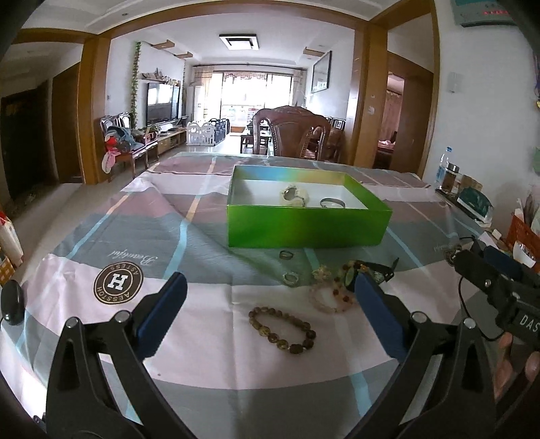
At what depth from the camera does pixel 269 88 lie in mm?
5040

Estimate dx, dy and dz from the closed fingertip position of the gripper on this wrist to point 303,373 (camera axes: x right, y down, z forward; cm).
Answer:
(3.2, 11.6, 2.2)

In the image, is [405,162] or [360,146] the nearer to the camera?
[360,146]

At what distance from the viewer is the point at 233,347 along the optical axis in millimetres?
173

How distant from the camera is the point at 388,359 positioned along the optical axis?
157mm

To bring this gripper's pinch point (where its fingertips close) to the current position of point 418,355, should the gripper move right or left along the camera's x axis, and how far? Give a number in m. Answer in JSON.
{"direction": "right", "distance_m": 0.048}

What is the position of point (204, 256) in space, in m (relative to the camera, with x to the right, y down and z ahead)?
(-0.096, 0.061, 0.287)

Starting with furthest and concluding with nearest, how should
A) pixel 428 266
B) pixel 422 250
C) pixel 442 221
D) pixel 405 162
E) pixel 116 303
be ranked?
pixel 405 162 → pixel 442 221 → pixel 422 250 → pixel 428 266 → pixel 116 303

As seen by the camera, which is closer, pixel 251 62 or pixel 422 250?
pixel 422 250

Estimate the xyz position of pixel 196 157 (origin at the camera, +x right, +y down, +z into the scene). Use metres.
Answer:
(-0.285, -0.220, 0.749)

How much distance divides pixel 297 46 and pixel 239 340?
4864 millimetres

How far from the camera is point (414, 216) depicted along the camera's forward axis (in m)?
0.48

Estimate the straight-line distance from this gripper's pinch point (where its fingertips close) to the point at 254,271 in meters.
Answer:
0.15

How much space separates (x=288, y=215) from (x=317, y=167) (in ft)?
1.77

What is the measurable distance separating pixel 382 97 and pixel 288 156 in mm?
1753

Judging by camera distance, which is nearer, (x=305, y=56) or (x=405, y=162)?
(x=405, y=162)

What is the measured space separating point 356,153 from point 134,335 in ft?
8.39

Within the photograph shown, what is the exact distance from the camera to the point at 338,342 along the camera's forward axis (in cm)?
18.4

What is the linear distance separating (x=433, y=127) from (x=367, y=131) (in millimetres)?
1204

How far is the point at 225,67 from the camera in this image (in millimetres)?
4695

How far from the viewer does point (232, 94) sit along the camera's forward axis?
5.06 metres

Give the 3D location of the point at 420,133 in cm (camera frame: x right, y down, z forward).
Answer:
(232.2, -125.3, 240.9)

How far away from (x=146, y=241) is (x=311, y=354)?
0.29m

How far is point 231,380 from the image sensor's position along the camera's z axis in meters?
0.14

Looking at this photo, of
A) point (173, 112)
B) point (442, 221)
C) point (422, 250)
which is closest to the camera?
point (422, 250)

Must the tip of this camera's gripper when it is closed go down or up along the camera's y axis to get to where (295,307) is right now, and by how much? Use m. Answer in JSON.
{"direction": "down", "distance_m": 0.075}

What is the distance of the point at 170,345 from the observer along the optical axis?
0.525 feet
